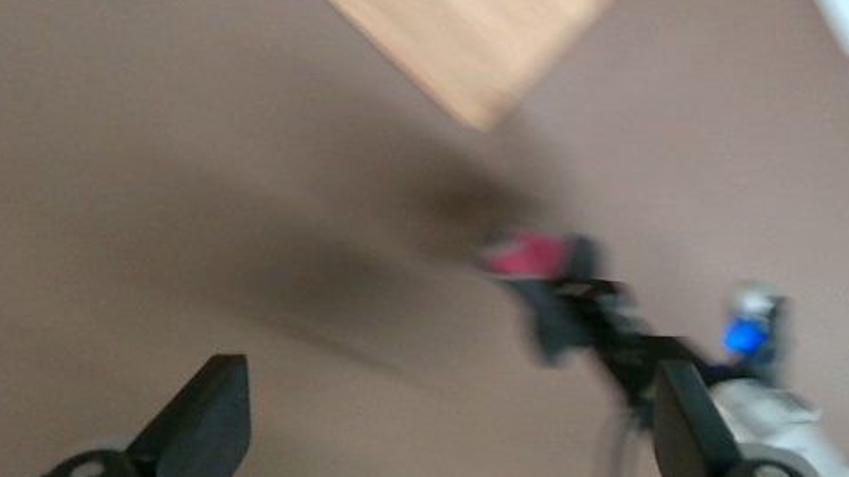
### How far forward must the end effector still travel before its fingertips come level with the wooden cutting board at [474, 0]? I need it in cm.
Approx. 40.7 cm.

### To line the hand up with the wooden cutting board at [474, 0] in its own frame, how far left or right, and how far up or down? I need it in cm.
Left by 0.9 cm; up by 13.7 cm.

